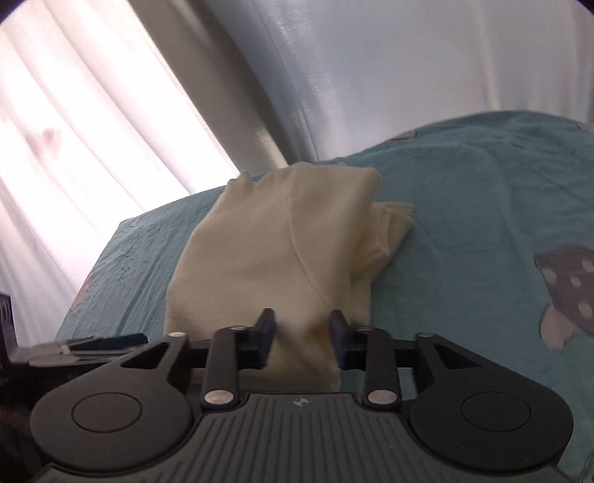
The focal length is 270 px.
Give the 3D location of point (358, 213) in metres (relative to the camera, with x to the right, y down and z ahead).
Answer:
(0.044, -0.028, 0.205)

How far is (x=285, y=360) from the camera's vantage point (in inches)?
6.11

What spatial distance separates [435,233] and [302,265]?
0.124 m

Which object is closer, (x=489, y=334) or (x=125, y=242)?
(x=489, y=334)

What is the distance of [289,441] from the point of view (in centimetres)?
4.4

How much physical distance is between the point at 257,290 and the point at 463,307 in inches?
5.91

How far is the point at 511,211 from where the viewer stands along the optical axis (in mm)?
197

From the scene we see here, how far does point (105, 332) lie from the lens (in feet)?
1.226

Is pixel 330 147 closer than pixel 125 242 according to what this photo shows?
Yes

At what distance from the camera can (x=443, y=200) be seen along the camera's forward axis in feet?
0.805

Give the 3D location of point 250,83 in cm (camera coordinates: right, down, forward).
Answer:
(-8.5, -28.0, 39.9)

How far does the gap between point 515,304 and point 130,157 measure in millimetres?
751

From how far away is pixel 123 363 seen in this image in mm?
65

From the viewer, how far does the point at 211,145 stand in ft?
1.725

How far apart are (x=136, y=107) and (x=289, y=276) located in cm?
52.6

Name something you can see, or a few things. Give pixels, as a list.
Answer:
- sheet (568, 290)

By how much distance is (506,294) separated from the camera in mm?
160

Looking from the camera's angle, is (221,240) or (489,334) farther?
(221,240)
